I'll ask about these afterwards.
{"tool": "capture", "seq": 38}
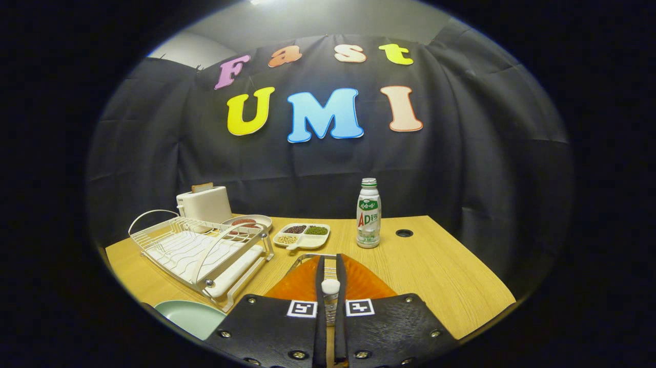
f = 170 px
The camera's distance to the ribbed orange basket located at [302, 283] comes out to 9.3 cm.
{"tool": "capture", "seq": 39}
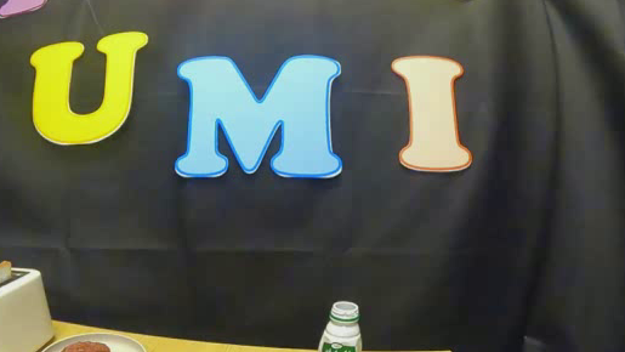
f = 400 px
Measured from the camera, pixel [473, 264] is 83.2 cm away.
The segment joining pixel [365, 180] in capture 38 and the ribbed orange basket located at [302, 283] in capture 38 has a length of 33.4 cm.
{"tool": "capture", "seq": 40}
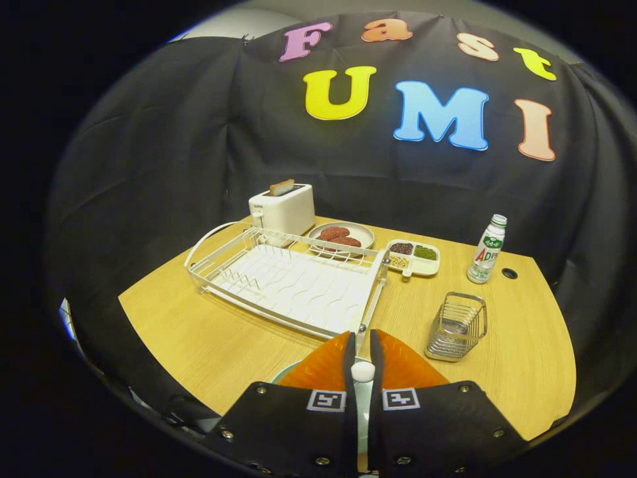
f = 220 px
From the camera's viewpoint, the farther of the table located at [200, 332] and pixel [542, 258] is pixel [542, 258].
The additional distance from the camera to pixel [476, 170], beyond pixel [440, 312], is 30.4 cm.
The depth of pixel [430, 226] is 74.9 cm.
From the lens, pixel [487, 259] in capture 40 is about 39.4 cm away.
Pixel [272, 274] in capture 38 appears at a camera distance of 28.5 cm.
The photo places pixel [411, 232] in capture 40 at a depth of 79.6 cm.
